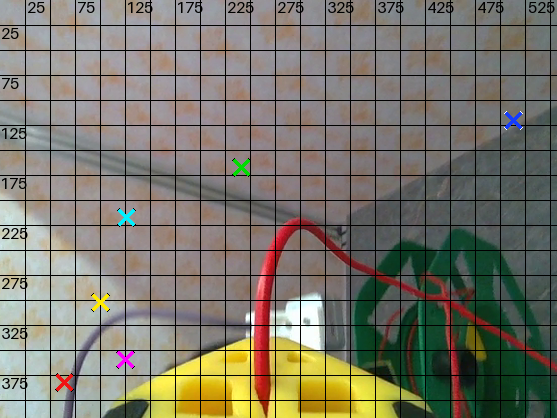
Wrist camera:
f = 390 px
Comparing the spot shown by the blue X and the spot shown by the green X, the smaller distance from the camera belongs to the spot shown by the blue X.
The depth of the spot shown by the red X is 616 mm.
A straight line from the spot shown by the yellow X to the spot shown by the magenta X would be 108 mm long.
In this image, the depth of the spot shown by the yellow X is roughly 684 mm.
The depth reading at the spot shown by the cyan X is 762 mm.
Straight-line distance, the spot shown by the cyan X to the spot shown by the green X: 246 mm.
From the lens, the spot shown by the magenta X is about 673 mm away.
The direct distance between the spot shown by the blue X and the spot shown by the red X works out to 824 mm.
